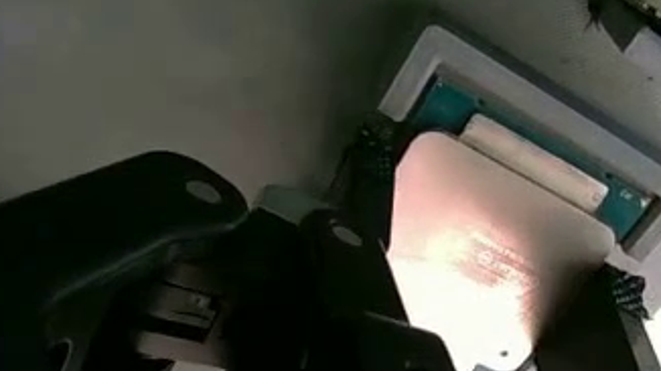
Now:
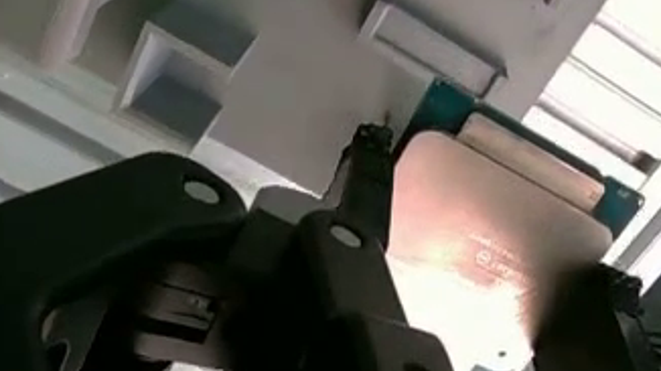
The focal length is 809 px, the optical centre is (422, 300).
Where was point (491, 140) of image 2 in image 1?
moved
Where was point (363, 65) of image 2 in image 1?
hidden
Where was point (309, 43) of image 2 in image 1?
hidden
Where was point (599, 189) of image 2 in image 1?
moved
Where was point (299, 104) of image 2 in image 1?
out of view
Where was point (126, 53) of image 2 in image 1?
out of view
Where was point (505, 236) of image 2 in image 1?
moved
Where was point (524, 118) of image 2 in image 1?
out of view
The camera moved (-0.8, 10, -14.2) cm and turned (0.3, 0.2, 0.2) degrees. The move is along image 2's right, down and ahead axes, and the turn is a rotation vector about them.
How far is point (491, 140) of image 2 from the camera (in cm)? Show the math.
In image 1: it moved, so can't triangulate
Depth by eye ≈ 13.7 cm
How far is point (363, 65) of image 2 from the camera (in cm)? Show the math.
In image 1: hidden, so can't triangulate
Depth by eye ≈ 31.9 cm
